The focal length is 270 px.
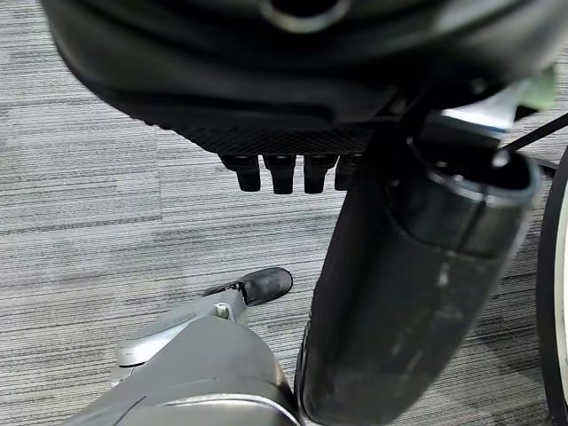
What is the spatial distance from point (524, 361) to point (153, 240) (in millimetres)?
895

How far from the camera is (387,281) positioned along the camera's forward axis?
53 millimetres

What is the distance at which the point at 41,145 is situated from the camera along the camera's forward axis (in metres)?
0.575

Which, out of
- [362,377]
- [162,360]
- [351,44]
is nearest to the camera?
[351,44]

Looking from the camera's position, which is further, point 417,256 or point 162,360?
point 162,360

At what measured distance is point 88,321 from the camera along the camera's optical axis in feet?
1.770

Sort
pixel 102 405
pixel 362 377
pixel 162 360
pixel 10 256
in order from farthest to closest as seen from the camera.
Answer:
pixel 10 256, pixel 162 360, pixel 102 405, pixel 362 377

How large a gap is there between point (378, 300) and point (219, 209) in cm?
57.9

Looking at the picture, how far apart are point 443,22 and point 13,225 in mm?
791

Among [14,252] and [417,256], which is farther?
[14,252]

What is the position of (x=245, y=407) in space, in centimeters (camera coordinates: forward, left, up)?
(9.9, 1.9, -6.7)

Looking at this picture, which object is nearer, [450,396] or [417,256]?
[417,256]

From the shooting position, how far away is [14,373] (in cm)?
51.4

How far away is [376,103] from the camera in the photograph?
0.051 m

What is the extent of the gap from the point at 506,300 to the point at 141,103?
0.832m

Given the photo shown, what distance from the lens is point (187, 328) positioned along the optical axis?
0.199m

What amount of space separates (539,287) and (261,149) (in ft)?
1.269

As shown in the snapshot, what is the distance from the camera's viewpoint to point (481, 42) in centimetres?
4.1

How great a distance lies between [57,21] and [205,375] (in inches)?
4.82

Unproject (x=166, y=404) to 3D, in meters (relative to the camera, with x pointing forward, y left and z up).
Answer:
(0.096, 0.047, -0.064)

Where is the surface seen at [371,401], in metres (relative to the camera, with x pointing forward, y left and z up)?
(0.072, -0.020, -0.047)

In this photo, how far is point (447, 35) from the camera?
0.041 metres

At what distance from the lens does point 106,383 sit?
20.84 inches
